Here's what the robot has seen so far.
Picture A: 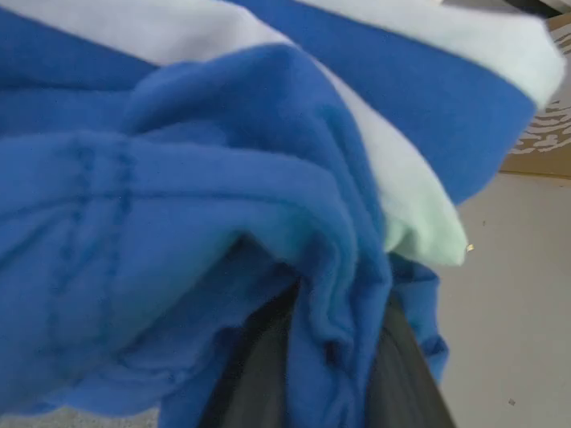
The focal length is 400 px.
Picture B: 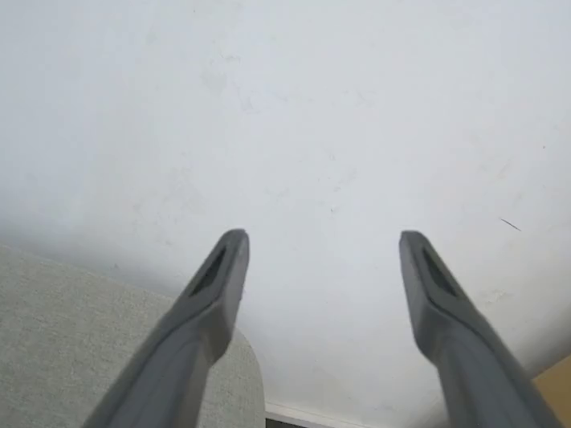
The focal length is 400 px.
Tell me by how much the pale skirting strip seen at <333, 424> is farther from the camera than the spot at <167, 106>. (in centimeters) 34
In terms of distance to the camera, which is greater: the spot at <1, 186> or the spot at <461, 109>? spot at <1, 186>
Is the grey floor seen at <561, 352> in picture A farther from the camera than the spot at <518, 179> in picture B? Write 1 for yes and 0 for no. 1
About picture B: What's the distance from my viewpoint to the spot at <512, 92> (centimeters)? 38
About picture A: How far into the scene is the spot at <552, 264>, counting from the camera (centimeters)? 69
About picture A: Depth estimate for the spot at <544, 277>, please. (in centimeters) 68
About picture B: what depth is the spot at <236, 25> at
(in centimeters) 35
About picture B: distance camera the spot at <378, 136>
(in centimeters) 42
